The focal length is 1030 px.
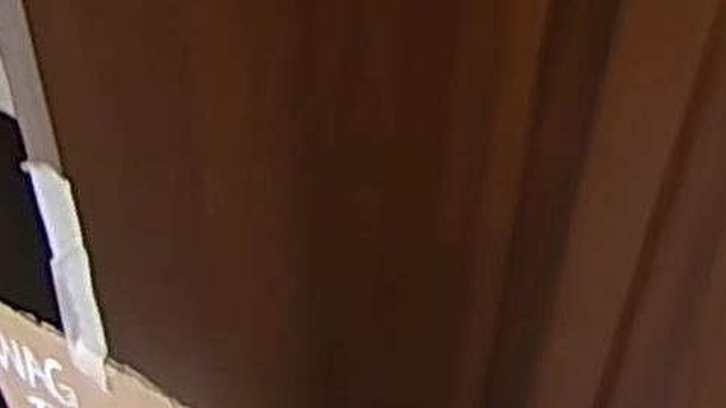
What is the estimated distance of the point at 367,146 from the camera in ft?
1.91

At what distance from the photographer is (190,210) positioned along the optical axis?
46.7 centimetres

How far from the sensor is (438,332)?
757 mm

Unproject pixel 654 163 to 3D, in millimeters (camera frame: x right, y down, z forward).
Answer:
(177, -24, 633)

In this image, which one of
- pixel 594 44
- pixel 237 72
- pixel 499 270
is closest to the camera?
pixel 237 72

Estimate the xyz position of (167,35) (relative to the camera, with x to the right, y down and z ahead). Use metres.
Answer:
(-0.078, -0.066, 0.416)

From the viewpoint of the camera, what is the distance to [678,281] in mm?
668

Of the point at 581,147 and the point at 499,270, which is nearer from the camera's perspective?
the point at 581,147

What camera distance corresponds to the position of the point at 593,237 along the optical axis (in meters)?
0.69

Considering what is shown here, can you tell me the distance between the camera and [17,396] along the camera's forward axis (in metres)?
0.56

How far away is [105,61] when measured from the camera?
15.55 inches

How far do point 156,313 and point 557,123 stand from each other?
11.83 inches

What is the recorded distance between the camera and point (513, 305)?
0.77m

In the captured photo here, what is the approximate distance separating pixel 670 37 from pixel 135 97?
0.31 meters

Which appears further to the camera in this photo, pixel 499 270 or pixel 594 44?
pixel 499 270

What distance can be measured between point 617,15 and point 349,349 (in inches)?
10.24

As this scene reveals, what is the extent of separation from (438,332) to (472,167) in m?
0.13

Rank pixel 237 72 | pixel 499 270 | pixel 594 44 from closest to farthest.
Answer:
pixel 237 72, pixel 594 44, pixel 499 270

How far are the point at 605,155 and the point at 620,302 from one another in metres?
0.12

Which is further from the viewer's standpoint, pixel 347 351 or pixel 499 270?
pixel 499 270

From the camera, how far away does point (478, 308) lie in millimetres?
779

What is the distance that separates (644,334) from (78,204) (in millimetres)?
442

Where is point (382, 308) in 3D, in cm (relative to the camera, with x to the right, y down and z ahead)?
(1.3, 7.0, 67.9)
